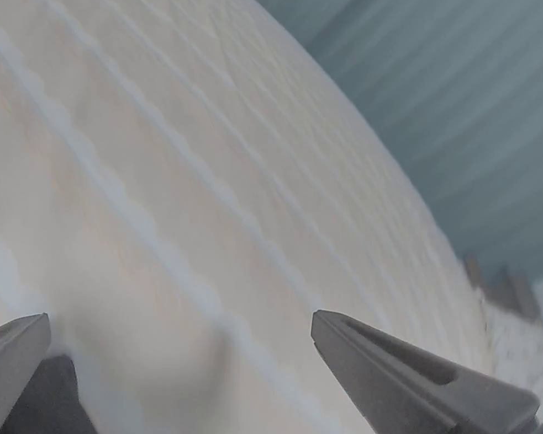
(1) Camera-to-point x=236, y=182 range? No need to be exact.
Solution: 235 mm.
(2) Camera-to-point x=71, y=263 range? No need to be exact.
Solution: 110 mm.
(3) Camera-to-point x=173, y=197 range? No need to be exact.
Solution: 177 mm.
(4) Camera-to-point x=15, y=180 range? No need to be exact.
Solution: 100 mm.
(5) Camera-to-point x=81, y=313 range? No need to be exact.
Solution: 106 mm.
